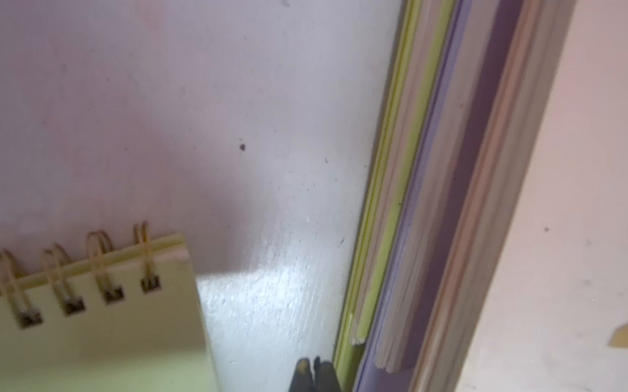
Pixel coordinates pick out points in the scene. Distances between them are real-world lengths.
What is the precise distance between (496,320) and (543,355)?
0.021 meters

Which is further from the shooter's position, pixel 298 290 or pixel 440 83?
pixel 298 290

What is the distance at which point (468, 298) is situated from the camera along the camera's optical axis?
0.092 meters

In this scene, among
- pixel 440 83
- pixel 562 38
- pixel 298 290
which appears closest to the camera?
pixel 562 38

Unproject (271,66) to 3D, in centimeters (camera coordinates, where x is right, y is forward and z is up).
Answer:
(-1.2, 9.3, 3.4)

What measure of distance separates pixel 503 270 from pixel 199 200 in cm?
8.3

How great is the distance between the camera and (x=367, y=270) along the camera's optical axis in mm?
124

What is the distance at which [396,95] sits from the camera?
0.110m

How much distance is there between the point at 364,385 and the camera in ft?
0.434

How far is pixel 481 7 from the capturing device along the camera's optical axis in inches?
3.55

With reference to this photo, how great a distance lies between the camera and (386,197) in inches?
4.56

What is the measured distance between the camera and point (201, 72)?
86mm

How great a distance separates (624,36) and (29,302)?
143mm

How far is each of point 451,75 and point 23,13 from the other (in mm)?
103

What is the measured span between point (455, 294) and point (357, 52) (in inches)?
2.85

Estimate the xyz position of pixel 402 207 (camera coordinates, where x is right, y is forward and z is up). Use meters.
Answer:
(0.029, 0.113, -0.004)

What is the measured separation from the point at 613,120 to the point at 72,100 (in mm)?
125

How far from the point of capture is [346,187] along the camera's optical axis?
11.9 centimetres

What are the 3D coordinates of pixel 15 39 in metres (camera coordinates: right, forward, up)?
(-0.061, 0.068, 0.030)

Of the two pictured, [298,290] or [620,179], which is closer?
[620,179]

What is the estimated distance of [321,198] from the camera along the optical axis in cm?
11.6

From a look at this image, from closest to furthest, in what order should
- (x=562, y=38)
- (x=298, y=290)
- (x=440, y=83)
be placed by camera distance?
1. (x=562, y=38)
2. (x=440, y=83)
3. (x=298, y=290)
